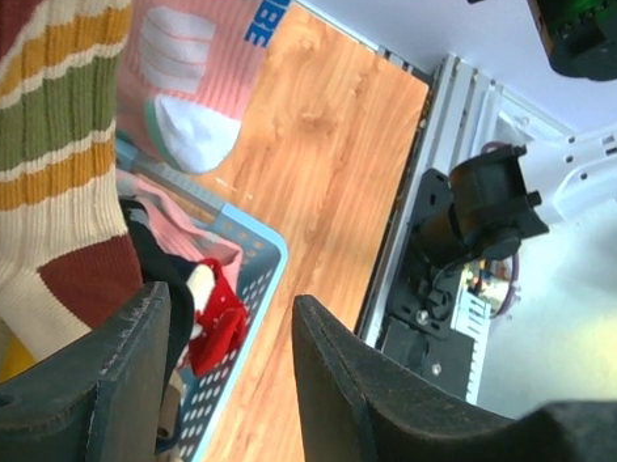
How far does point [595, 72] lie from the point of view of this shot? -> Its depth is about 304 millimeters.
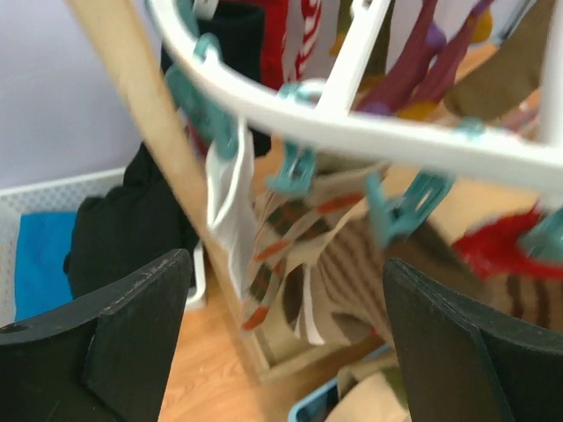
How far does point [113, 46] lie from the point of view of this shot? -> Its depth is about 130 millimeters.
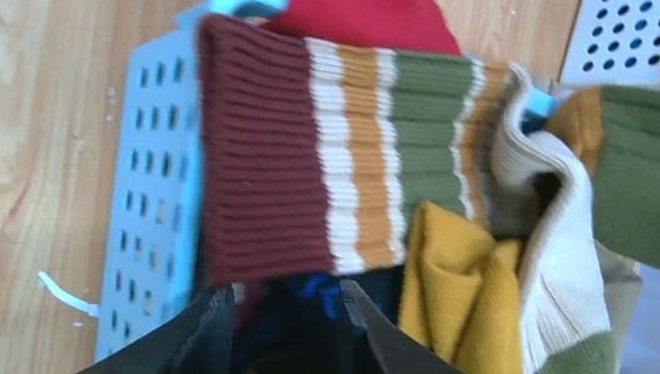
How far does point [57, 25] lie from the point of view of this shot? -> Its depth is about 187 millimeters.
